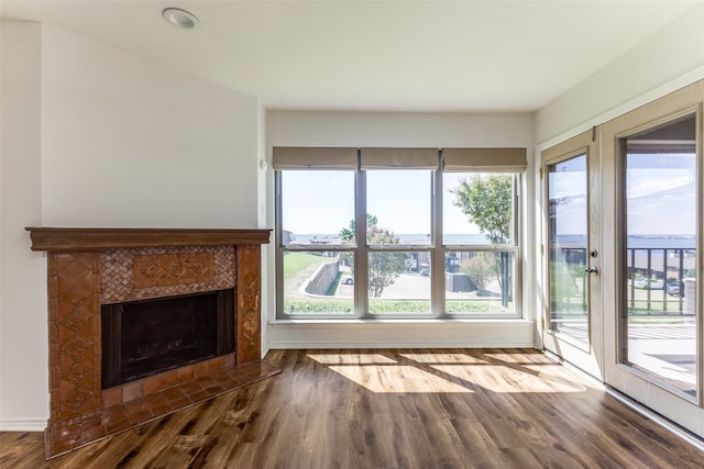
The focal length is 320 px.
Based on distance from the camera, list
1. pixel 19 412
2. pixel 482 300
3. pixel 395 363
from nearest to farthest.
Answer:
pixel 19 412 → pixel 395 363 → pixel 482 300

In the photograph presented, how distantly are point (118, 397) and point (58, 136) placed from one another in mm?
1794

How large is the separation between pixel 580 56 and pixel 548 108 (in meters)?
0.91

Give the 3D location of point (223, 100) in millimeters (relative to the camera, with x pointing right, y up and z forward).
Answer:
(-1156, 1211, 2850)

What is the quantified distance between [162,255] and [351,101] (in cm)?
217

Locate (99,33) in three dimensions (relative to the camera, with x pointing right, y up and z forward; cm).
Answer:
(-167, 133, 209)

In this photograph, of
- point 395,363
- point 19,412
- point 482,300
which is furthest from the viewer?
point 482,300

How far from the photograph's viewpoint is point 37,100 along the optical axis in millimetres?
1982

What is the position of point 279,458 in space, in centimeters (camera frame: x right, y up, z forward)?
(-40, -125, 175)

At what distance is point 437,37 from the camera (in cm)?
208

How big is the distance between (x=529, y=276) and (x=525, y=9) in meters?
2.58

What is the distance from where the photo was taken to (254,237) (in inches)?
112

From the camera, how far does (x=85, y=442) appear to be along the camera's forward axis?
73.3 inches

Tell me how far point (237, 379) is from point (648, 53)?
12.6 feet

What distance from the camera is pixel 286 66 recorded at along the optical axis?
2.46 m

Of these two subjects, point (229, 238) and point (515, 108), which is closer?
point (229, 238)

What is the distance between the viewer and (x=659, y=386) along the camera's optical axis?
6.84 feet

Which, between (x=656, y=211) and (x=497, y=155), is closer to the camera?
(x=656, y=211)

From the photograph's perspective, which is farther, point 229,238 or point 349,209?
point 349,209

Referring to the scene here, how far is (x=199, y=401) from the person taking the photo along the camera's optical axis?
7.59 feet

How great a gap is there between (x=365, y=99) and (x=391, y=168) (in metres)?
0.76

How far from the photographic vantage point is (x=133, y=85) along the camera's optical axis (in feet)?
7.77

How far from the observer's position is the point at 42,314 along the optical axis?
1981 millimetres
